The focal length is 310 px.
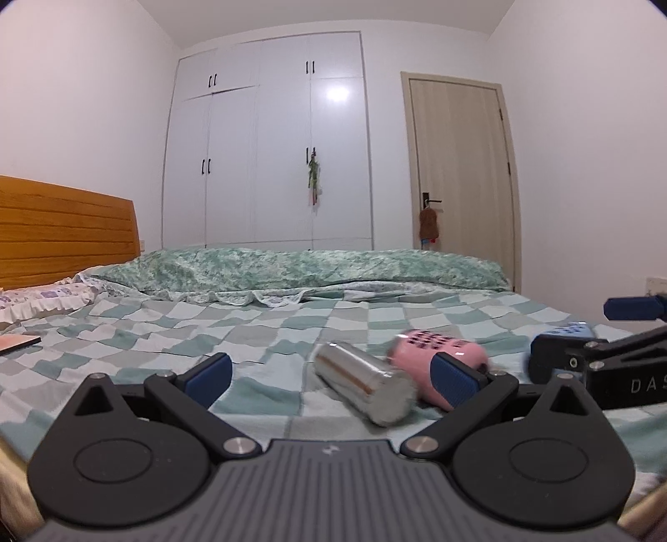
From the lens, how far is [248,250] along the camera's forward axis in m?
1.351

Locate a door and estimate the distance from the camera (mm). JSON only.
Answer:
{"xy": [459, 175], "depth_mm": 2213}

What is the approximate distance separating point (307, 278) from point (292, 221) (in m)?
1.283

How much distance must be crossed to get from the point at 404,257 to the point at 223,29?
2763mm

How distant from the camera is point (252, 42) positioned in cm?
218.0

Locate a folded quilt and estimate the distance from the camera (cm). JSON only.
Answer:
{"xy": [300, 271], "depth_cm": 114.5}

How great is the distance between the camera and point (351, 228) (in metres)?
2.283

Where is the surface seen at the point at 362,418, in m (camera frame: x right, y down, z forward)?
(0.031, 0.144, 0.298)

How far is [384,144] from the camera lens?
2.219 m

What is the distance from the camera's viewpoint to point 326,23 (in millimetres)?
2140

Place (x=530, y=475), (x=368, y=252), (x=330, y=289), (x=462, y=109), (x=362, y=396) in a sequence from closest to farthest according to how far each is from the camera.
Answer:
(x=530, y=475)
(x=362, y=396)
(x=330, y=289)
(x=368, y=252)
(x=462, y=109)

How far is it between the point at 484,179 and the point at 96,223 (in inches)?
109.65

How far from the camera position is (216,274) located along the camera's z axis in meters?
1.207

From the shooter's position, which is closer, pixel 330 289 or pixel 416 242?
pixel 330 289

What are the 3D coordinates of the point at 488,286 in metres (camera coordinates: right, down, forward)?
(0.592, 0.030, 1.084)

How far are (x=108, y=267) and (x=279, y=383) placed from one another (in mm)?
1223

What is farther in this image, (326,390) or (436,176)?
(436,176)

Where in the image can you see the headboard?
(63, 234)

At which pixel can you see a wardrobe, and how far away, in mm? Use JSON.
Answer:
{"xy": [271, 146], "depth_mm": 2258}

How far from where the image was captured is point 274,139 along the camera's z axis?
2.252 m

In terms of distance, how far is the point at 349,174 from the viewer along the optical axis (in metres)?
2.251
